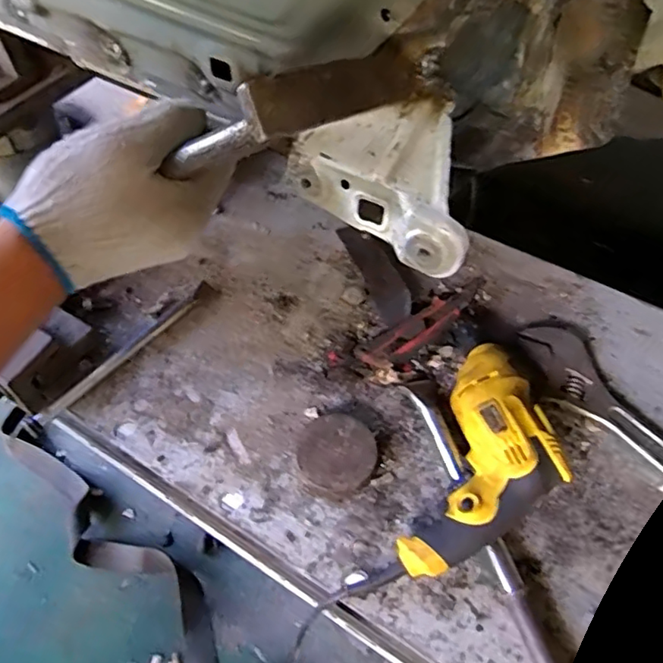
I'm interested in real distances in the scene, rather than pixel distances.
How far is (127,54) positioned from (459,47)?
0.237m

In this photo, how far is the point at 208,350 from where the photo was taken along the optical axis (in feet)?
2.322

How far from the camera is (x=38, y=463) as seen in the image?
1.182 m

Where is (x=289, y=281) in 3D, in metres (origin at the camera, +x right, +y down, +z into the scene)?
(-0.054, -0.064, 0.772)

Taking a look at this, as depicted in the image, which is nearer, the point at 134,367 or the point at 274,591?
the point at 134,367

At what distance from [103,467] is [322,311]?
669 millimetres

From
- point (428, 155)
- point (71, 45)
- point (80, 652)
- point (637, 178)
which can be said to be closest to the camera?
point (428, 155)

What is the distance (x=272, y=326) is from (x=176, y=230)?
0.382 metres

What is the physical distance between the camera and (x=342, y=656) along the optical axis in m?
0.979

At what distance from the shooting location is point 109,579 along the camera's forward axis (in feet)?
3.467

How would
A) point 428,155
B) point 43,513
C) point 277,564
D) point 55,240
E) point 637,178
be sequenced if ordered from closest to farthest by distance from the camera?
point 428,155 → point 55,240 → point 277,564 → point 43,513 → point 637,178

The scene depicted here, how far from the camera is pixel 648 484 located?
60.2 centimetres

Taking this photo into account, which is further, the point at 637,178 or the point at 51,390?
the point at 637,178

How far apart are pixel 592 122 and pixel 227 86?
0.210 m

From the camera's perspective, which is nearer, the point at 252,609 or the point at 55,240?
the point at 55,240

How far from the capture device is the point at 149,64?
40.1 cm

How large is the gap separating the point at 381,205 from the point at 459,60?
82mm

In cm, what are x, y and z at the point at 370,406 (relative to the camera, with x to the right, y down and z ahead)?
(4.3, 8.2, 66.0)

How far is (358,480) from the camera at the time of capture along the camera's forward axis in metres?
0.585

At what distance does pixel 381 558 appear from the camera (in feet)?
1.849

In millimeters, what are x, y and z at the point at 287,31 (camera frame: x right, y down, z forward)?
(-22, -152, 304)

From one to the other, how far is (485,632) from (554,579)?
0.270ft

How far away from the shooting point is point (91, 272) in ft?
1.125
